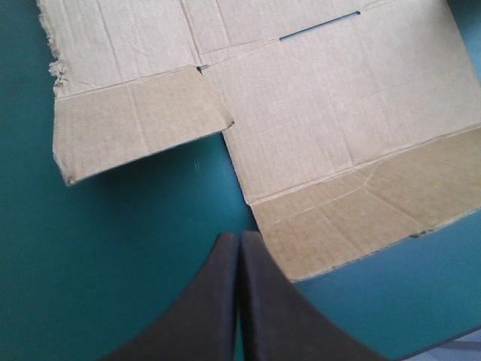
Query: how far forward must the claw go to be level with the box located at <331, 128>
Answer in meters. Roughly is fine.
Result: 0.14 m
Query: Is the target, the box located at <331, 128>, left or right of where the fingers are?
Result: right
